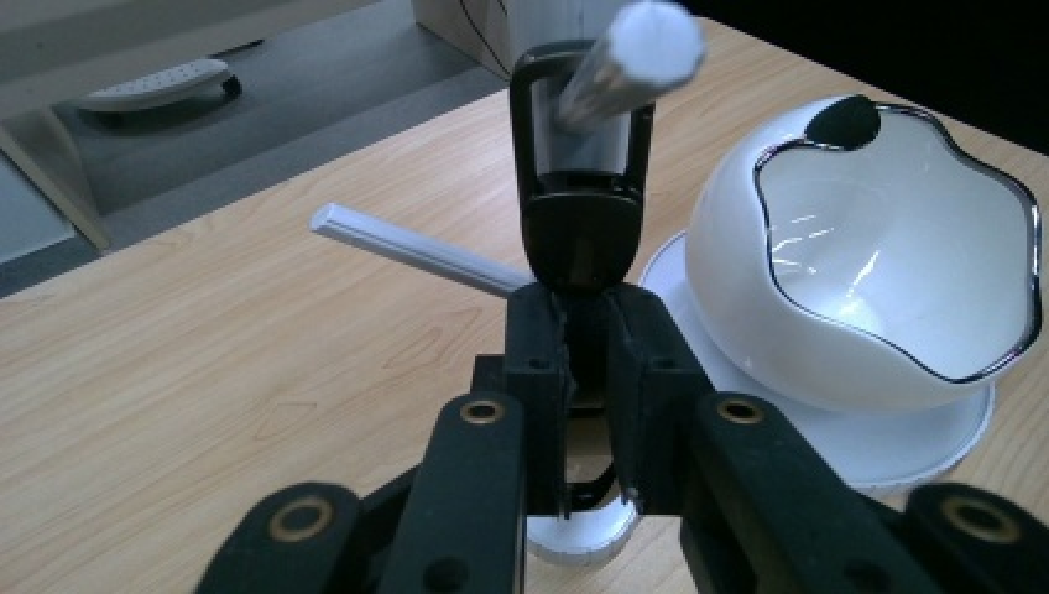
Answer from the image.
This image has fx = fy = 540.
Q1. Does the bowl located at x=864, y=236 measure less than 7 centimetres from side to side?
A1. no

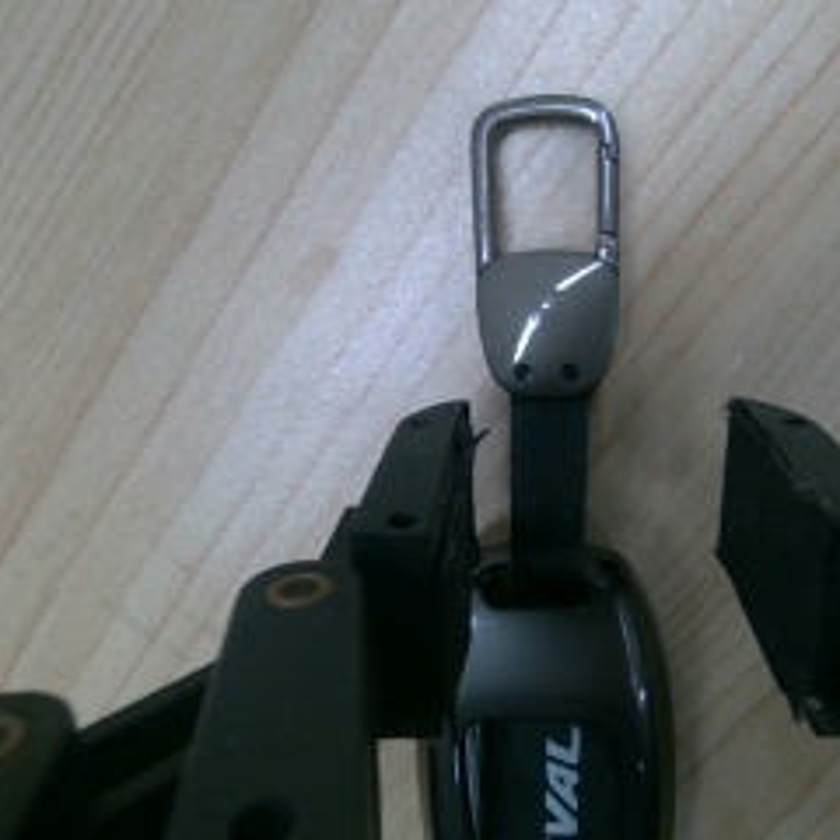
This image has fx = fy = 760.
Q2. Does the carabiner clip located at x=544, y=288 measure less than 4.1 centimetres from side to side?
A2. yes

